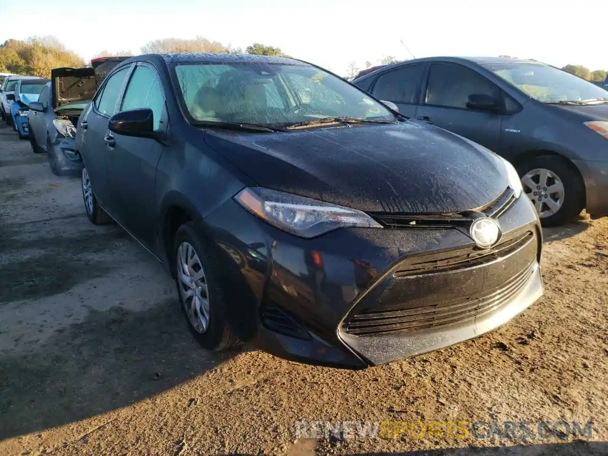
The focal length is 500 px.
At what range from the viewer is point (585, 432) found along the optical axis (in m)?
2.16

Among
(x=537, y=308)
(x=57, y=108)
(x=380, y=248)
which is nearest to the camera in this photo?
(x=380, y=248)

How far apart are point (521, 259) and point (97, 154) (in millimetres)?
3444

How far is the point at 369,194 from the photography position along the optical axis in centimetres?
226

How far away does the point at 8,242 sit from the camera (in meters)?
4.74

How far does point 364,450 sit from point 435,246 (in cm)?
90

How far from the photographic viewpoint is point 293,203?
2201 mm

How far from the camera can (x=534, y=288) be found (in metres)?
2.73

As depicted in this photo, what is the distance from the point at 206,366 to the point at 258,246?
915 mm

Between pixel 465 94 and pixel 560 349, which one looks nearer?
pixel 560 349

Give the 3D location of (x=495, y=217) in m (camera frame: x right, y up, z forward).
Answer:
(0.89, 0.05, 2.34)

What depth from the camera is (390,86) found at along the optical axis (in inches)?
249

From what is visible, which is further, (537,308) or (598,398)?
(537,308)

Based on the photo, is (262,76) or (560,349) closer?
(560,349)

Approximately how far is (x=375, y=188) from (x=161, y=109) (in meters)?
1.58

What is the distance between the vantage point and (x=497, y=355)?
2756 millimetres

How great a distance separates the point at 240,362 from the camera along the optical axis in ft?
9.05

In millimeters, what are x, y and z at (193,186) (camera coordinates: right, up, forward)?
(-564, 210, 2576)

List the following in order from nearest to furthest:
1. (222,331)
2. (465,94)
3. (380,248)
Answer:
(380,248)
(222,331)
(465,94)

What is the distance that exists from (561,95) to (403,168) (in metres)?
3.61

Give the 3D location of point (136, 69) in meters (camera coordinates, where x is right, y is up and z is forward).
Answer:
(-1.28, 1.21, 3.87)

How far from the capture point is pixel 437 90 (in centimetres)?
580

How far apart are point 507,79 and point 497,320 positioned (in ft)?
11.9
